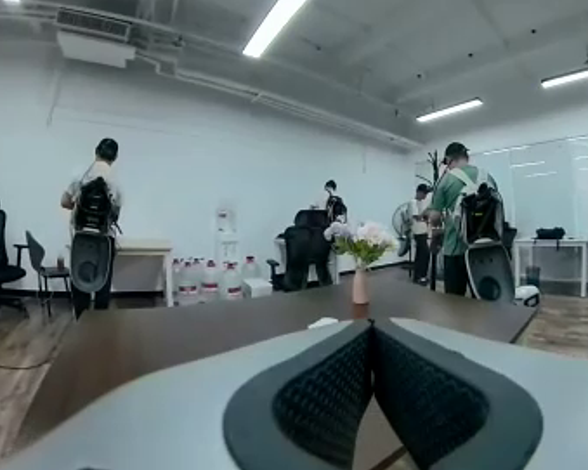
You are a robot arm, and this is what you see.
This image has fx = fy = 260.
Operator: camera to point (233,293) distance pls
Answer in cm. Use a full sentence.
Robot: The camera is separated from point (233,293) by 303.4 centimeters.
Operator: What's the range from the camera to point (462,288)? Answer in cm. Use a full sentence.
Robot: Point (462,288) has a depth from the camera of 151.8 centimeters.
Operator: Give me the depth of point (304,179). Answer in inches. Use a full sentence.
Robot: Point (304,179) appears at a camera distance of 160.7 inches.
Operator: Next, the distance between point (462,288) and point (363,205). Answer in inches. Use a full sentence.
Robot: The distance from point (462,288) to point (363,205) is 129.1 inches.
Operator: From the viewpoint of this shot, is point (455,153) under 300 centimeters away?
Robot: Yes
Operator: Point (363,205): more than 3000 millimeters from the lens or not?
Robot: Yes
